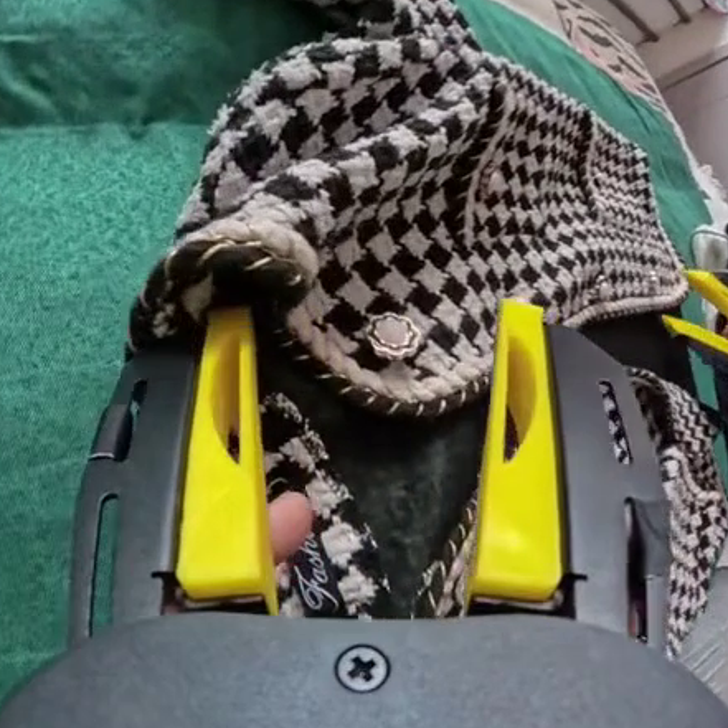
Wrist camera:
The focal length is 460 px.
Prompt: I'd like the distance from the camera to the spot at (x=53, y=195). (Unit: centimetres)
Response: Approximately 17.8 cm.

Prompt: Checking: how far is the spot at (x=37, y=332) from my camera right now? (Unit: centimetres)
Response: I'd estimate 16.5 cm.

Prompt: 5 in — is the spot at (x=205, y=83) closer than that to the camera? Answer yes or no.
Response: No

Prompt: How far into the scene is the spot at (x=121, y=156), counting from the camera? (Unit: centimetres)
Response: Roughly 20.3 cm.

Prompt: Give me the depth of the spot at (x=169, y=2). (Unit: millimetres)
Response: Roughly 205 mm from the viewpoint.

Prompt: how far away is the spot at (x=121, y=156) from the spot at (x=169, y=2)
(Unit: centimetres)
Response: Roughly 10.4 cm in a straight line.

